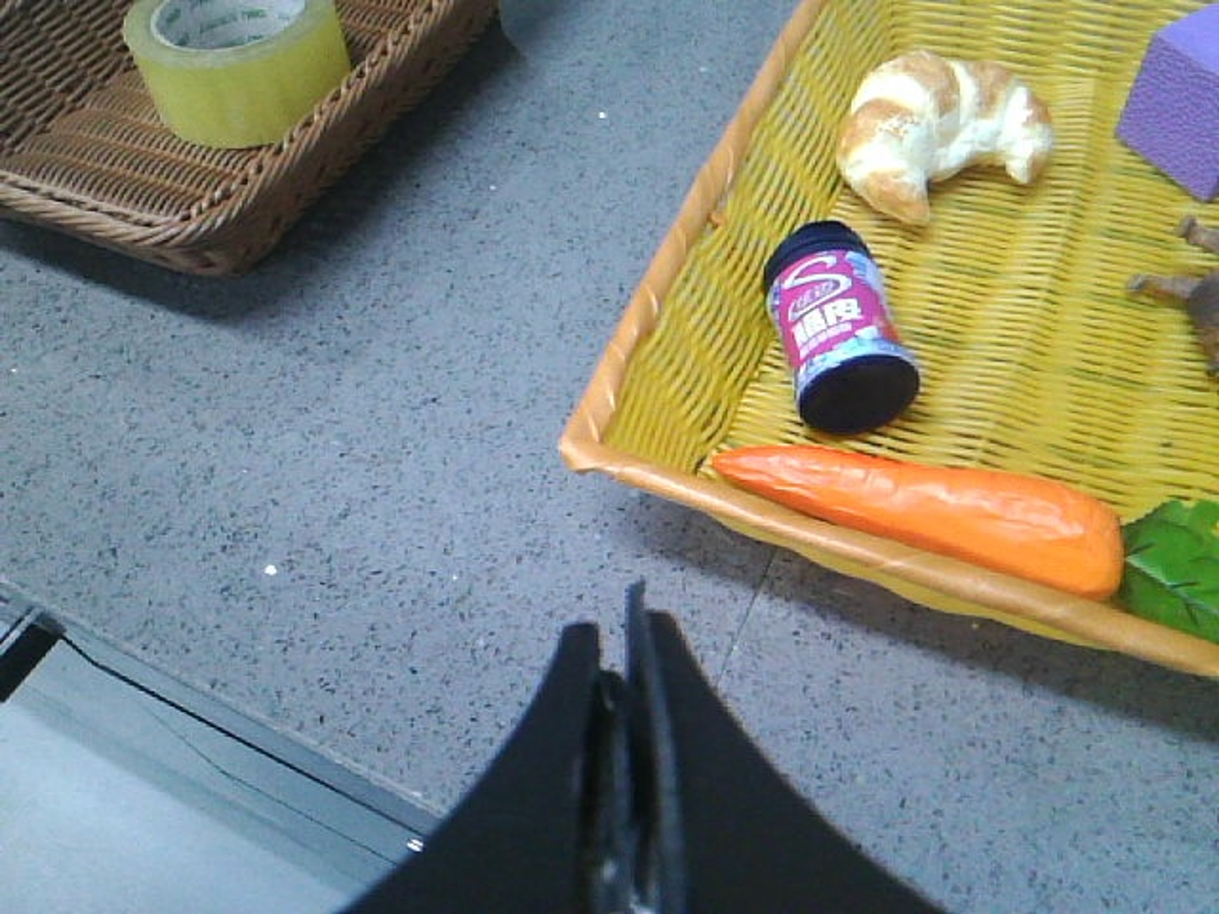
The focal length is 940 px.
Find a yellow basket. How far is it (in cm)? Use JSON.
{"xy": [648, 364], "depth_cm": 35.2}
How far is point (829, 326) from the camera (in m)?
0.360
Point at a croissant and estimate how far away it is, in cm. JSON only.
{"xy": [938, 115], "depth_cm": 43.8}
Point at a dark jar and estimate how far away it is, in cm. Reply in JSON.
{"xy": [839, 324], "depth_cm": 35.8}
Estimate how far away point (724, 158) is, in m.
0.414
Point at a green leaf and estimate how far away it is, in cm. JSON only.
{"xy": [1179, 568], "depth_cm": 30.3}
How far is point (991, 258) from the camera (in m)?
0.444
